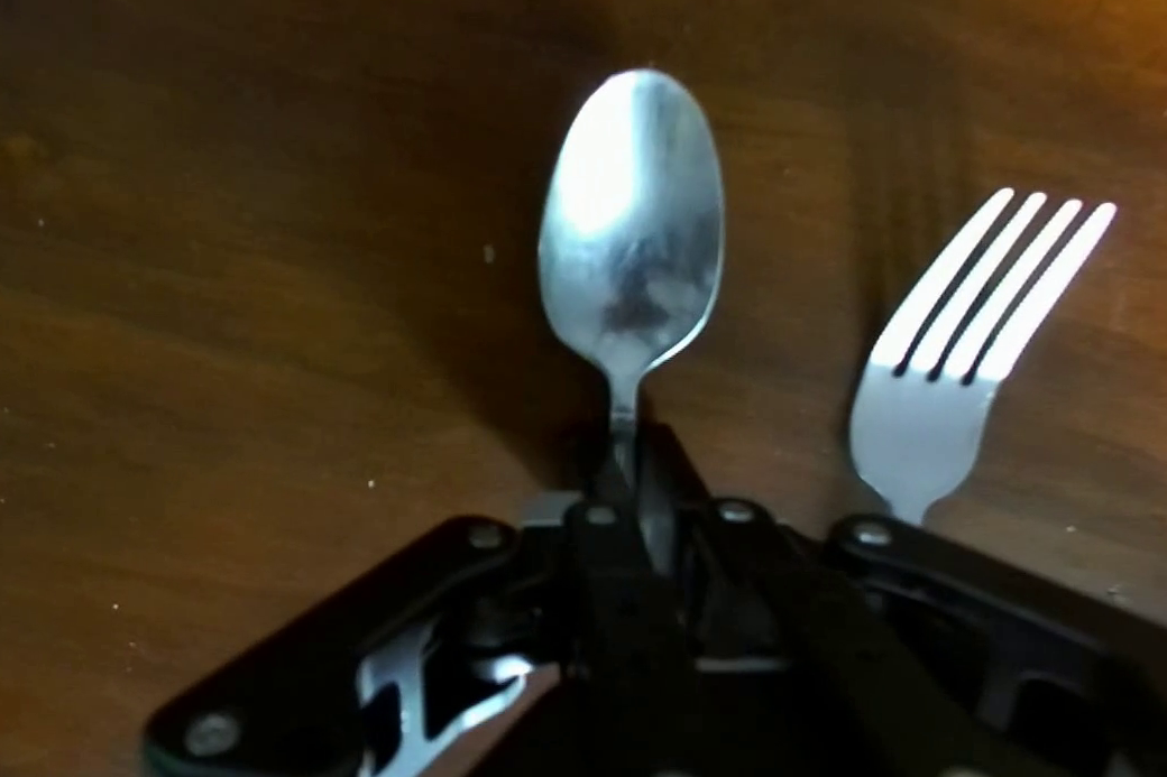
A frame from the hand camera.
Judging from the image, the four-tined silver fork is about 6.6 cm long.
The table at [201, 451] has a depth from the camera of 17.3 cm.
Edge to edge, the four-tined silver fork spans 2.7 cm.
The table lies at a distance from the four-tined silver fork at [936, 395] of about 15.2 cm.
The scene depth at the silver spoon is 15.4 cm.
